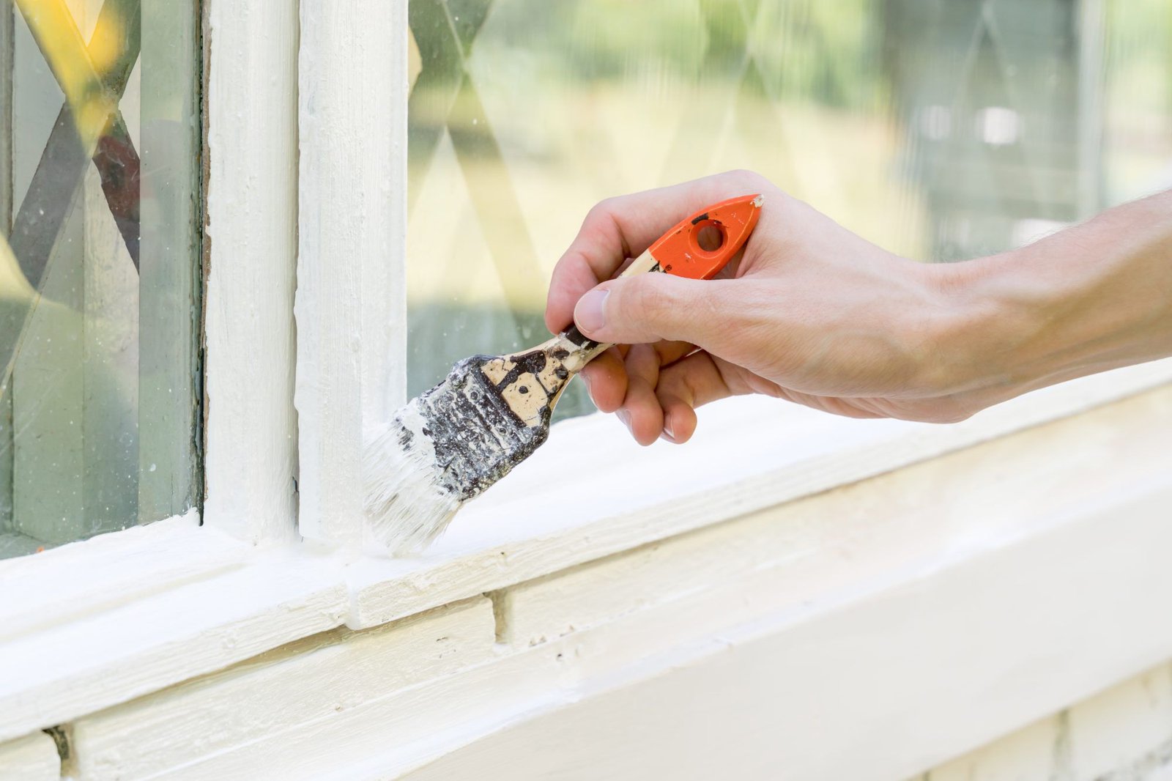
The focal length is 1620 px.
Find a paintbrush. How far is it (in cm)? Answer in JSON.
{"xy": [510, 399], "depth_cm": 60.7}
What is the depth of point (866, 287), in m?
0.603
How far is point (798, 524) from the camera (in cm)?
76.6
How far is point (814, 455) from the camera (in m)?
0.760
